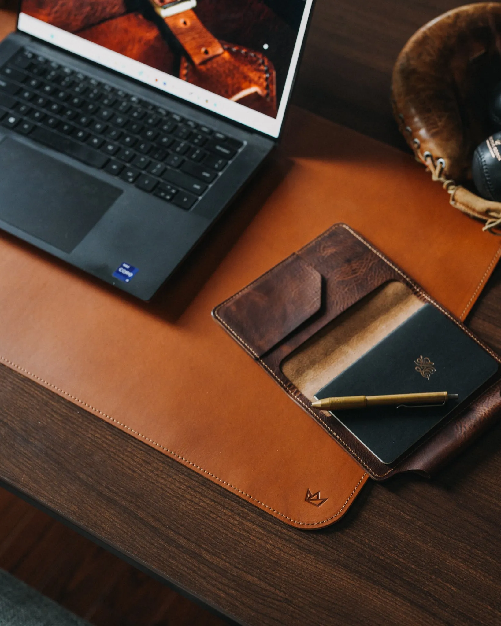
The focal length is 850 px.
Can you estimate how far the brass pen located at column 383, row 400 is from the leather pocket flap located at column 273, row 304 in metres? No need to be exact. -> 0.15 m
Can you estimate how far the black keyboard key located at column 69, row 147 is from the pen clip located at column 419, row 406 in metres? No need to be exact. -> 0.47 m
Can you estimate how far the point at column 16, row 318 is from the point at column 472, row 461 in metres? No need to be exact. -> 0.47 m
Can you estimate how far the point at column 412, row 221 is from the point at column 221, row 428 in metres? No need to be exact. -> 0.32 m
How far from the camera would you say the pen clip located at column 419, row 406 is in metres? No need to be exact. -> 0.80 m
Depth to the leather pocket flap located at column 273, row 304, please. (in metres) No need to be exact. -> 0.86 m
